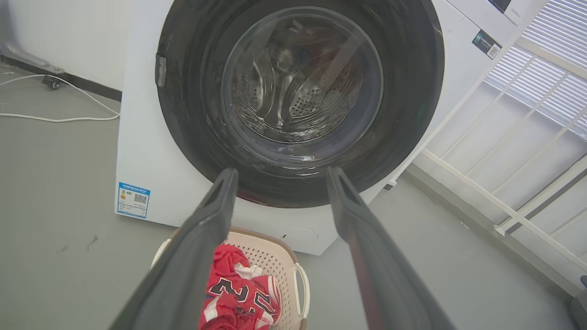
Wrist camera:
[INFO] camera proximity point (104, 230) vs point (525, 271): Point (104, 230).
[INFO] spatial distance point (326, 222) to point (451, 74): 45.5 cm.
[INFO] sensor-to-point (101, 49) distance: 85.4 cm.
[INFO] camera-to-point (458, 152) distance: 172.8 cm.
